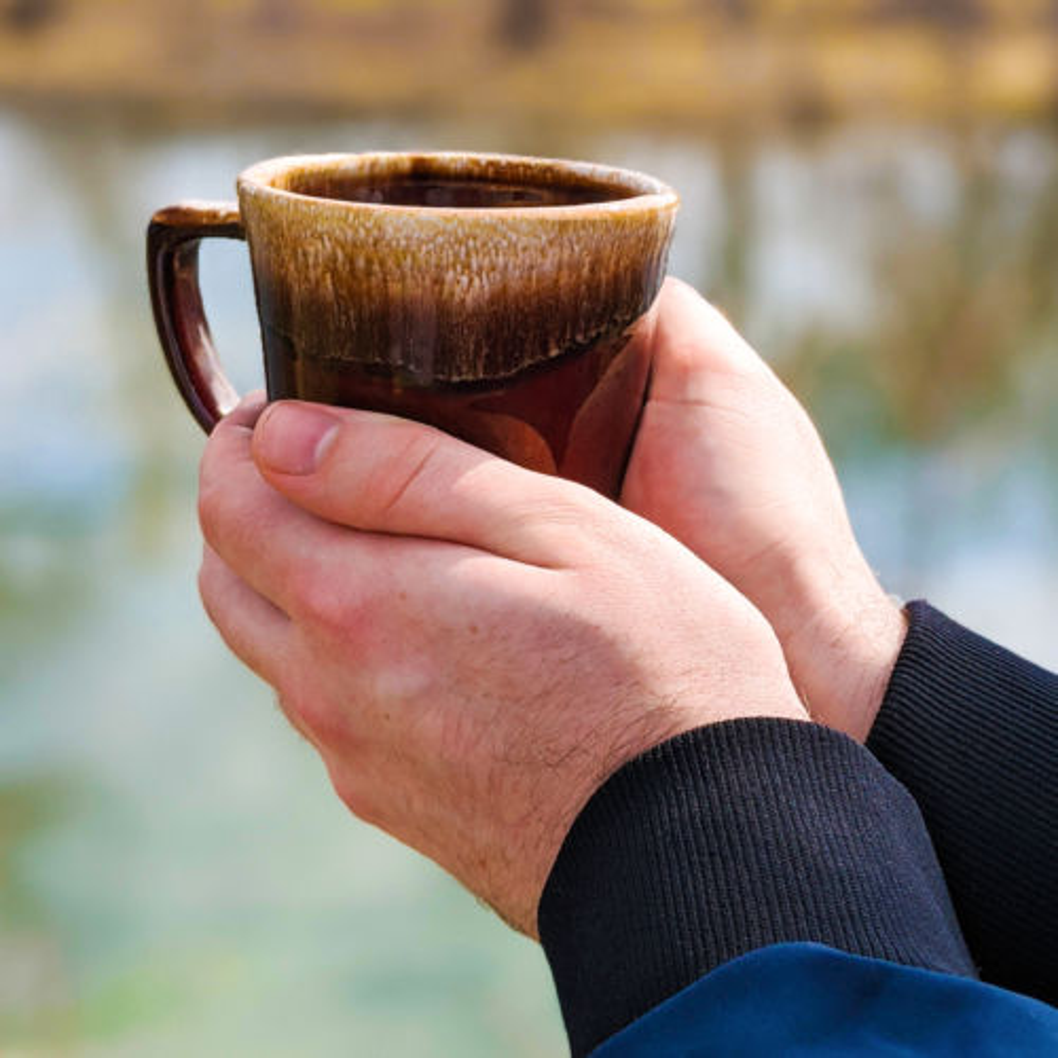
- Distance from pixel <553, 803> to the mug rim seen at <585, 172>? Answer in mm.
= 149
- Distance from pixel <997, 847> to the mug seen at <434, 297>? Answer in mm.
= 184
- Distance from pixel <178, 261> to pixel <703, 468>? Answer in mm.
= 144
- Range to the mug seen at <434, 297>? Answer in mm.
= 401
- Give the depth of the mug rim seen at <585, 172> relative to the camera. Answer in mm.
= 458
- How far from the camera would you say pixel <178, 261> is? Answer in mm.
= 481
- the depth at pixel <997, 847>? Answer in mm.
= 456
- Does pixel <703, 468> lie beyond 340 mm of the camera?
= Yes
